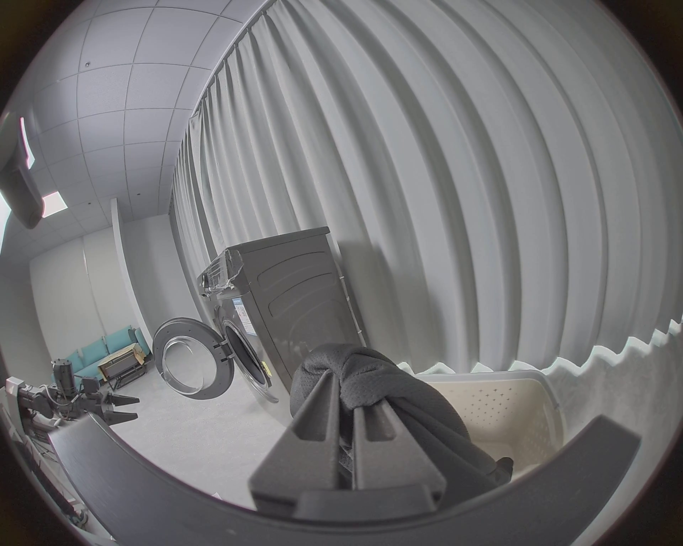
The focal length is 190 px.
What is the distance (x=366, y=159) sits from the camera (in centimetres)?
67.4

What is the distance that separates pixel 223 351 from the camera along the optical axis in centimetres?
74.4

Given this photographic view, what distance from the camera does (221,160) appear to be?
1266 mm

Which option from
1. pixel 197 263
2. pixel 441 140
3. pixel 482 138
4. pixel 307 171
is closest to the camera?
pixel 482 138

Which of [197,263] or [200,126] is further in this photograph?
[197,263]

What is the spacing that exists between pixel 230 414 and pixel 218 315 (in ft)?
2.452

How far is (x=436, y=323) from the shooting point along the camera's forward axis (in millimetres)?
774

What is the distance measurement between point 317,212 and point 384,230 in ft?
1.346

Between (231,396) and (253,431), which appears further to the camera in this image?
(231,396)

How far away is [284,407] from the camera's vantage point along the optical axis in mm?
566

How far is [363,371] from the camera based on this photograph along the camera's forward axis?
3.23 inches

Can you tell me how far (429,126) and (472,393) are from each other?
881 millimetres

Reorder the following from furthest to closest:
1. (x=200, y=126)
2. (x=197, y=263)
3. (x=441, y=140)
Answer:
(x=197, y=263) > (x=200, y=126) > (x=441, y=140)

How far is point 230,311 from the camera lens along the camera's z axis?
516 mm

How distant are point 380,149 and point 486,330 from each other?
0.883 meters

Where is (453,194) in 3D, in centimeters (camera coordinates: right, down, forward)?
(39.9, -27.7, 57.6)

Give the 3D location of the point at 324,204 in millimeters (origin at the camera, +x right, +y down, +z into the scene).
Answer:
(-83, -321, 850)

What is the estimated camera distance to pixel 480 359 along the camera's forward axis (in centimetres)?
69.0

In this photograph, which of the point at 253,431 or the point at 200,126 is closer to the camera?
the point at 253,431

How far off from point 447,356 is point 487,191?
73.6 cm

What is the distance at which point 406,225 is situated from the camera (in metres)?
0.733

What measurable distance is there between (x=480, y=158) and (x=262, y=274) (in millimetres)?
763

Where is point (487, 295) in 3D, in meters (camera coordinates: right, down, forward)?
(0.560, 0.091, 0.597)
